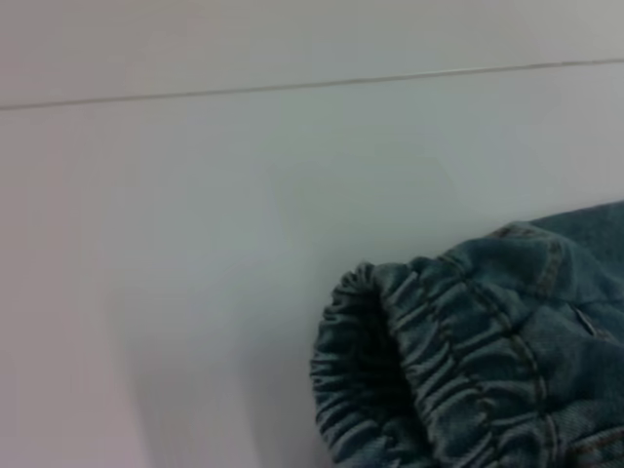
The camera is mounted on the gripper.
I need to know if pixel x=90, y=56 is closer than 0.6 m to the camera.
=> yes
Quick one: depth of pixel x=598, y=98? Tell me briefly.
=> In this image, the depth of pixel x=598, y=98 is roughly 0.415 m.
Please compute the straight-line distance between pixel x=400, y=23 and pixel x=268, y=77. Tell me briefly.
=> Straight-line distance, pixel x=400, y=23 to pixel x=268, y=77: 0.129 m.
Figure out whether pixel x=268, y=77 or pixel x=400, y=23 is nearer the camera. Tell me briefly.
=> Looking at pixel x=400, y=23 and pixel x=268, y=77, the camera sits closer to pixel x=268, y=77.
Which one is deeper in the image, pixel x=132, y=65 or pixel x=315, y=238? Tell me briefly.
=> Of the pair pixel x=315, y=238 and pixel x=132, y=65, the one farther out is pixel x=132, y=65.
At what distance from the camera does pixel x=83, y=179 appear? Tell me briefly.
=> Seen from the camera, pixel x=83, y=179 lies at a depth of 0.292 m.
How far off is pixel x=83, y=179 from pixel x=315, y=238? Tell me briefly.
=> The direct distance between pixel x=315, y=238 and pixel x=83, y=179 works out to 0.117 m.
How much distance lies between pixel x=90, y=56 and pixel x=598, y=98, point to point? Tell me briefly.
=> Pixel x=90, y=56 and pixel x=598, y=98 are 0.335 m apart.
